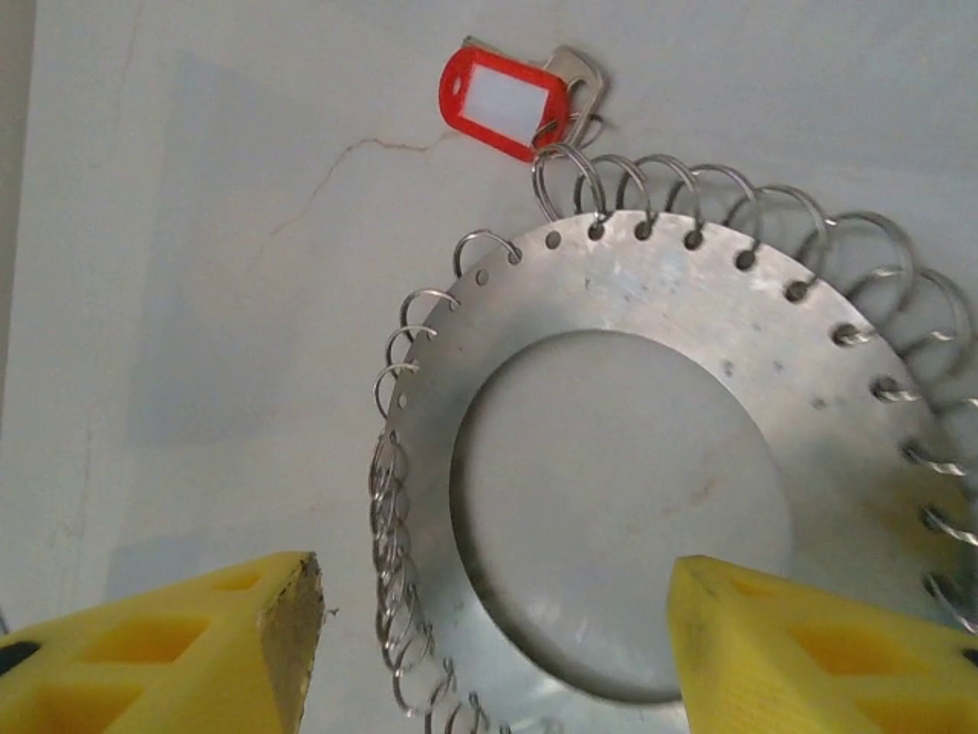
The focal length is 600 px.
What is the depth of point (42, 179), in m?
0.431
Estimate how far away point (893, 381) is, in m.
0.107
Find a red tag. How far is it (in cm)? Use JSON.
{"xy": [497, 100], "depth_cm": 16.2}
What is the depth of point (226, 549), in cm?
25.9
